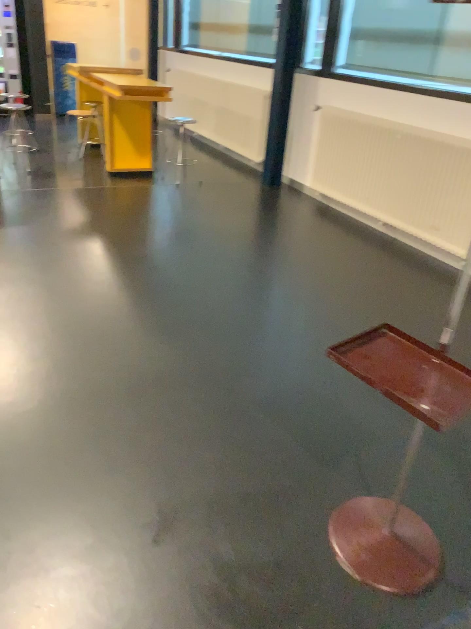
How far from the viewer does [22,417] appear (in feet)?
6.52

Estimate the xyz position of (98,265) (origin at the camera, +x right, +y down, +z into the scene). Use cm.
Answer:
(-87, -27, 331)

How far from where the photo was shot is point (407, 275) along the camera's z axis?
3578 mm

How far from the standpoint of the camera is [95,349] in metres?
2.45

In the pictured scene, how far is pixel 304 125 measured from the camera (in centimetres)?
499

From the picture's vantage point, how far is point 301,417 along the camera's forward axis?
2117mm

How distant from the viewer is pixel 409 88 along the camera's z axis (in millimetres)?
3975

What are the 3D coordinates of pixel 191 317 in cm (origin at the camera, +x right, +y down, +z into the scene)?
(-23, 5, 280)

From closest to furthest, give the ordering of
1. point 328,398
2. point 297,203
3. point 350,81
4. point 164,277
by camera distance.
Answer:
point 328,398, point 164,277, point 350,81, point 297,203

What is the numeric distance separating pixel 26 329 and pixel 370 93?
3313 millimetres

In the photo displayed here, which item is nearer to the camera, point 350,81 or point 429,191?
point 429,191

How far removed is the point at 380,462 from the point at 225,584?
0.77 m

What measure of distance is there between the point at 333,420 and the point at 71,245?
2270 mm

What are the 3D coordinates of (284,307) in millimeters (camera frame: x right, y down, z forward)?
(286, -3, 2977)

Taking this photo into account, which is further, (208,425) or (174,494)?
(208,425)

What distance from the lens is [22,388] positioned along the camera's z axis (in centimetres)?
215

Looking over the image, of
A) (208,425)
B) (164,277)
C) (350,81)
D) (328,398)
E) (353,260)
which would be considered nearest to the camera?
(208,425)

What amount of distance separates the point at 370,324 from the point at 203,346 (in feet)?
3.17

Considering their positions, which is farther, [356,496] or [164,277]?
[164,277]

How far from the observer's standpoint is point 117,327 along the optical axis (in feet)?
8.69

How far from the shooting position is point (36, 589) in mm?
1393

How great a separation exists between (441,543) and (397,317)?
1.53m

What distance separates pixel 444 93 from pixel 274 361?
252 centimetres
